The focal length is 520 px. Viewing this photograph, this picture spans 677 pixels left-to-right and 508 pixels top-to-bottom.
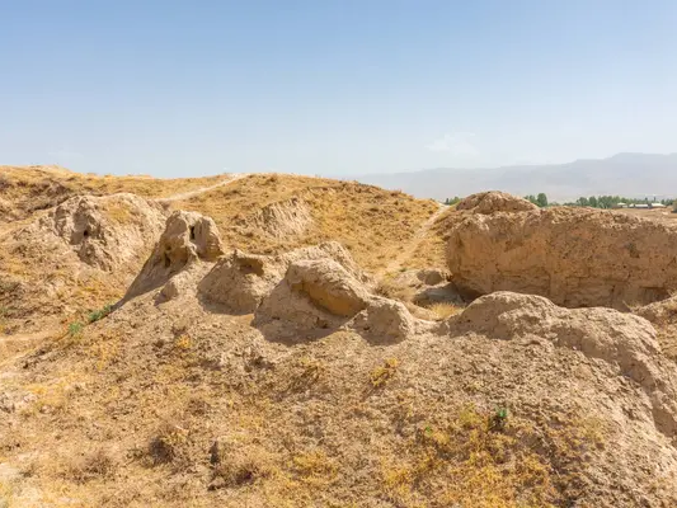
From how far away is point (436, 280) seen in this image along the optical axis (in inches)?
878

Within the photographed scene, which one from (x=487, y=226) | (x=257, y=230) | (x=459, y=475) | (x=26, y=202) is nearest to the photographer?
(x=459, y=475)

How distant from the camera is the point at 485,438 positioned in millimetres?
7640

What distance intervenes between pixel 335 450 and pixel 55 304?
15.0 meters

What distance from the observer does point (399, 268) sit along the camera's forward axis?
2686cm

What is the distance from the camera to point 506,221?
1821 cm

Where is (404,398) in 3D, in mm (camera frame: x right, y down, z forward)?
(1123, 2447, 8760)

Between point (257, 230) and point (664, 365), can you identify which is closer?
point (664, 365)

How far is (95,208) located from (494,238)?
17149 mm

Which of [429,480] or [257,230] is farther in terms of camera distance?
[257,230]

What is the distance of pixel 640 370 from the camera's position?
818 centimetres

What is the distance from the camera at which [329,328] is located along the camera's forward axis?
1110 centimetres

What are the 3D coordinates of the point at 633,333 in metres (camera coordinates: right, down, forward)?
(5.00, 1.35, 8.64)

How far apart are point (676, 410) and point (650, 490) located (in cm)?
195

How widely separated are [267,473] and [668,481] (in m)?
5.64

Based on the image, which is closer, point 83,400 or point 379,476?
point 379,476

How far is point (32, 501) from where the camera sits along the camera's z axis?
7.94 meters

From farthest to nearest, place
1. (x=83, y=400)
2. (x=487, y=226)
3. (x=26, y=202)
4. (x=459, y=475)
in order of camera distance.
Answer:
(x=26, y=202), (x=487, y=226), (x=83, y=400), (x=459, y=475)

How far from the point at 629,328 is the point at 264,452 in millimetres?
6514

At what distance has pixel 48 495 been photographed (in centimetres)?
811

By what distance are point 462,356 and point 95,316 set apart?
10.2 metres

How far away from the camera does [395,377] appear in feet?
30.1

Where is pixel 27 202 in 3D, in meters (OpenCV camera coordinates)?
(-20.13, -3.33, 34.12)
